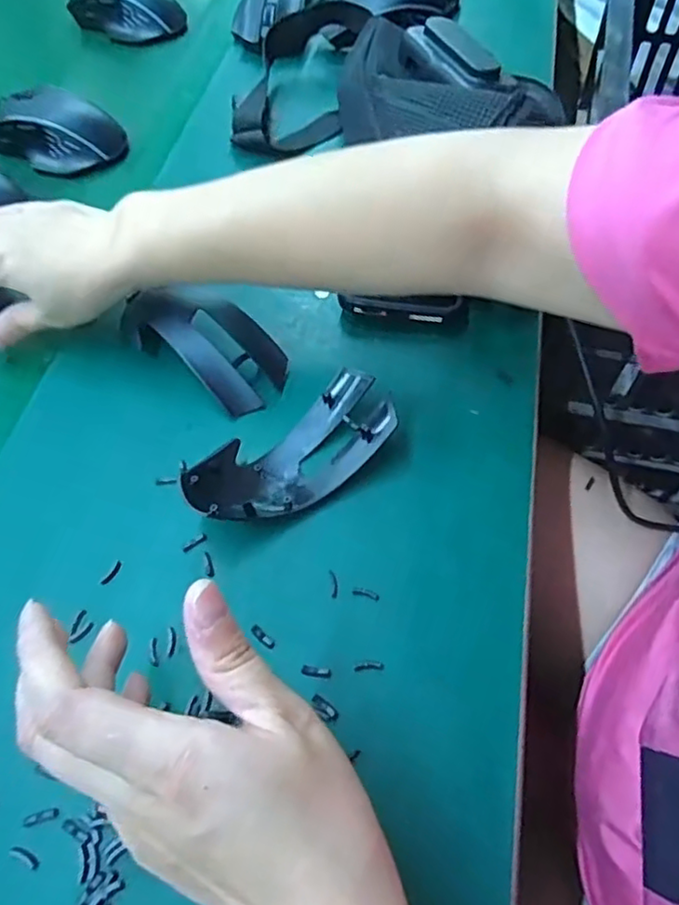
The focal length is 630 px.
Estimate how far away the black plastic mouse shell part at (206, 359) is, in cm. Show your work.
Endpoints: (145, 291), (281, 391)
Physical size: about 10.3 cm
Size in the image = sqrt((281 - 145)^2 + (391 - 291)^2) = 169 px
Depth = focal length * physical size / size in the image = 630 * 10.3 / 169 = 38.4 cm
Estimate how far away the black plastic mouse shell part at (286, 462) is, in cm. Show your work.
Endpoints: (203, 515), (388, 399)
Physical size: about 11.8 cm
Size in the image = sqrt((388 - 203)^2 + (515 - 399)^2) = 218 px
Depth = focal length * physical size / size in the image = 630 * 11.8 / 218 = 34.1 cm
